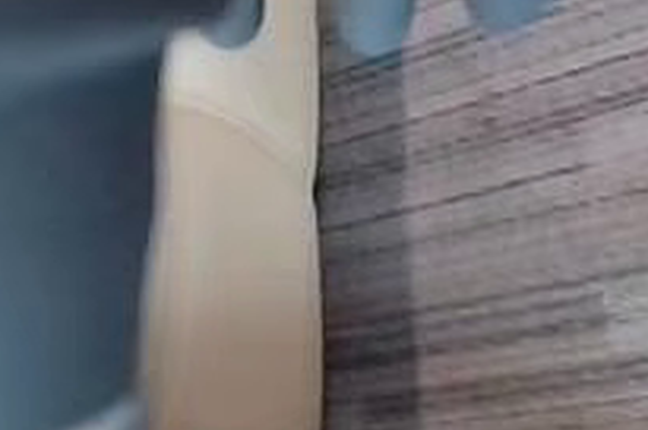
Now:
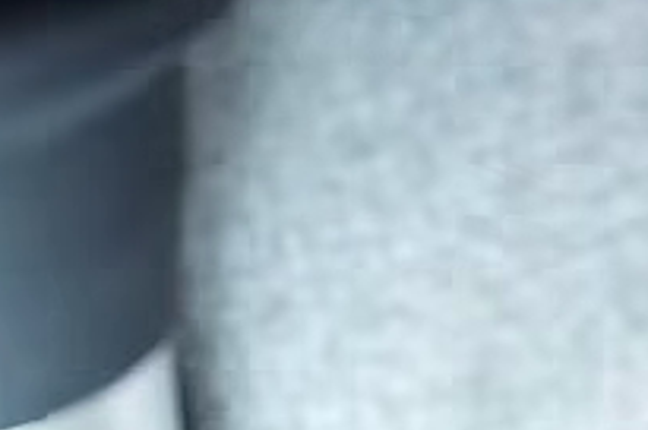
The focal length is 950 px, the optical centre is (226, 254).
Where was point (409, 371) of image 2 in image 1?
out of view
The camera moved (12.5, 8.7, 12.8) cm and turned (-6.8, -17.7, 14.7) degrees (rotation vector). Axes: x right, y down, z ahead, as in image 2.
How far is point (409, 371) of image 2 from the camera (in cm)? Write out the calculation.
Match in image 1: out of view, so can't triangulate
Depth ≈ 7.1 cm
